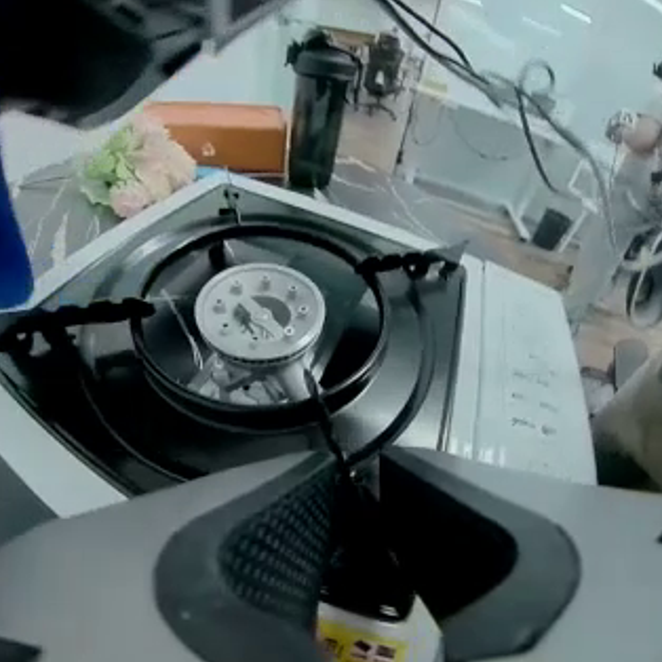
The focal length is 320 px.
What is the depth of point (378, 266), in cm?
18.8
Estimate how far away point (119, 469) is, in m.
0.091
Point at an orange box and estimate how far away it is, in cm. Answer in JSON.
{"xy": [245, 138], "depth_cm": 45.4}
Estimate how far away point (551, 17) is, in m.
1.726
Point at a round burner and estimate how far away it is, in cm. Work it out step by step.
Pixel: (258, 315)
Endpoints: (195, 316), (323, 316)
Apparent size = 323 - 195 = 128 px
True size ≈ 6.7 cm
Depth = focal length * true size / apparent size = 320 * 6.7 / 128 = 16.8 cm
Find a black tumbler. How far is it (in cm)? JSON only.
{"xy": [325, 70], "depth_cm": 35.9}
